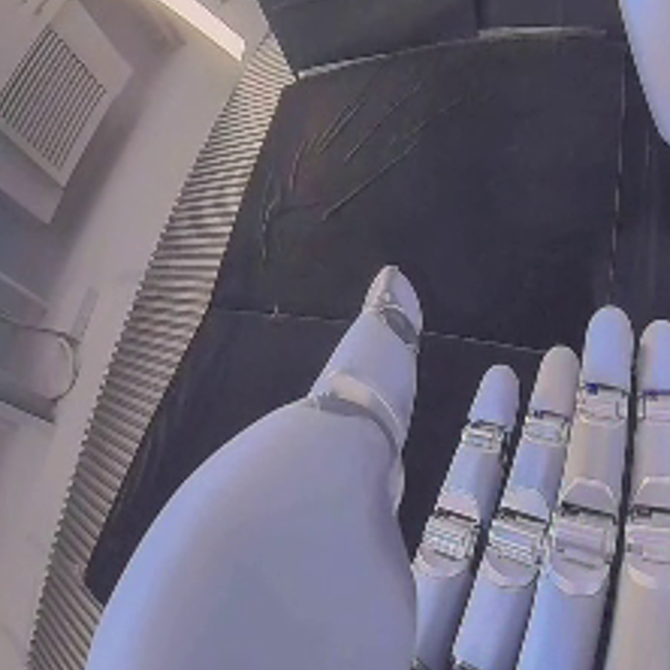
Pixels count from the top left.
How far does the camera sit from the spot at 173,369?
a) 51 centimeters
b) 119 centimeters
c) 33 centimeters
d) 78 centimeters
Answer: b
Is the spot at 194,58 less than 380 centimeters out from the lens?
a) Yes
b) No
Answer: a
Distance from the spot at 173,369 to the spot at 194,58?
a) 668 centimeters
b) 409 centimeters
c) 153 centimeters
d) 250 centimeters
Answer: c
depth of the spot at 255,233
a) 81 centimeters
b) 118 centimeters
Answer: b
